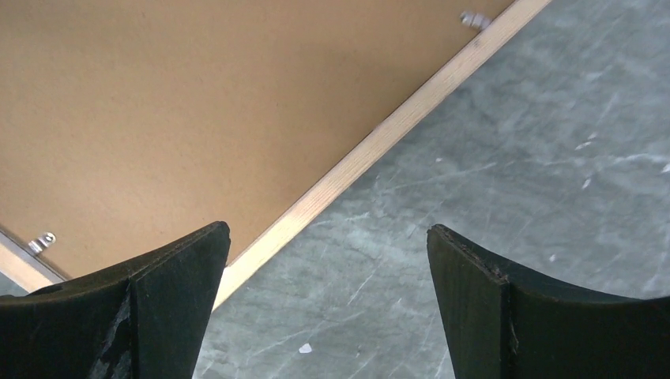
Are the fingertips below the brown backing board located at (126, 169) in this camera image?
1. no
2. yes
2
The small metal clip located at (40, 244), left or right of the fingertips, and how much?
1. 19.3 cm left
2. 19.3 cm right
1
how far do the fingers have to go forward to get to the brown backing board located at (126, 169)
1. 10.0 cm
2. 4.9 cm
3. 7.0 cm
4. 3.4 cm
3
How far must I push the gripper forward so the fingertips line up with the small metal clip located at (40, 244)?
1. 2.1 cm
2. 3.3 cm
2
